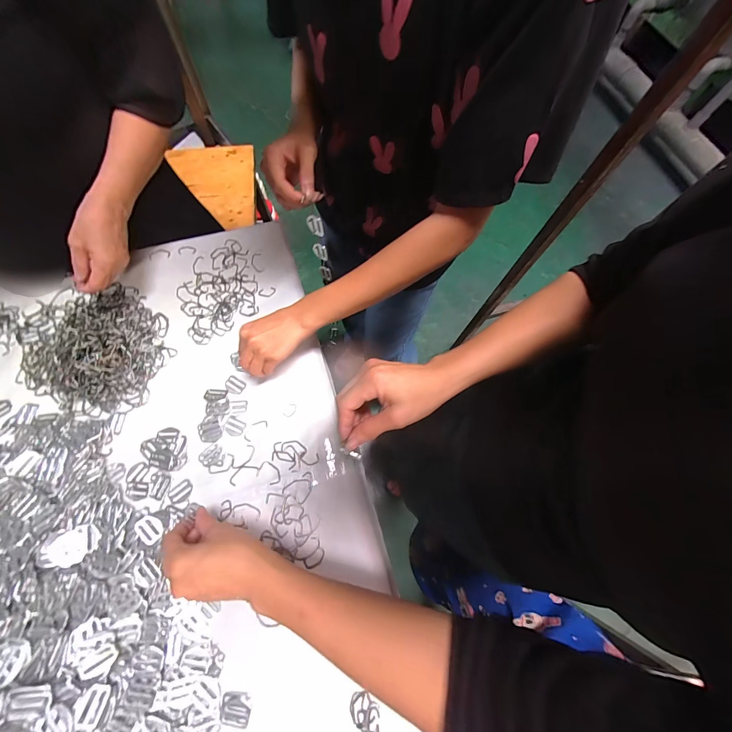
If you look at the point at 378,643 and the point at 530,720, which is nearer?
the point at 530,720

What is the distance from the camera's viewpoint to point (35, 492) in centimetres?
39.1

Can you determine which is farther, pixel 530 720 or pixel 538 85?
pixel 538 85

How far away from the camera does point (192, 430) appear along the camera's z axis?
452 millimetres

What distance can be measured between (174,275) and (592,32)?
598 millimetres

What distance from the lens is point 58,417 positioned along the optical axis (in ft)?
1.48

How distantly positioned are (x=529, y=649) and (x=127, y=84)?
2.393 feet

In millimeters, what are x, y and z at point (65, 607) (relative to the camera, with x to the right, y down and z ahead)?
(-329, 264, 343)

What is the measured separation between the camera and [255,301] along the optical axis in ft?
1.75

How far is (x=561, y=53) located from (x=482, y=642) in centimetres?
44.4

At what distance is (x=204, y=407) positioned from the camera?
458mm

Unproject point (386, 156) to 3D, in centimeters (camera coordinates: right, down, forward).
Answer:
(2.6, -26.4, 39.6)

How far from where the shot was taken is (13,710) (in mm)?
301

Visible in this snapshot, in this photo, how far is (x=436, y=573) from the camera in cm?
59.9

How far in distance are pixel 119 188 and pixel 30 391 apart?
12.70 inches

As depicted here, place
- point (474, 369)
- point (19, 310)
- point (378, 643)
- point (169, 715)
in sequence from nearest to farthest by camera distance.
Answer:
point (378, 643)
point (474, 369)
point (169, 715)
point (19, 310)

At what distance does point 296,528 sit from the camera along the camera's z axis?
41.8 centimetres

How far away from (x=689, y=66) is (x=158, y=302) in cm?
82.9

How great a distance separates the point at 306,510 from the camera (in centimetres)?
42.6

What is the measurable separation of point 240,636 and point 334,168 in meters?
0.64

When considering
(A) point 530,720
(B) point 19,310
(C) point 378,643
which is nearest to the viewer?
(A) point 530,720

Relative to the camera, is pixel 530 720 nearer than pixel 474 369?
Yes

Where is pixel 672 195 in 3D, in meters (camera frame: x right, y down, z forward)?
(1.708, -0.952, 1.752)
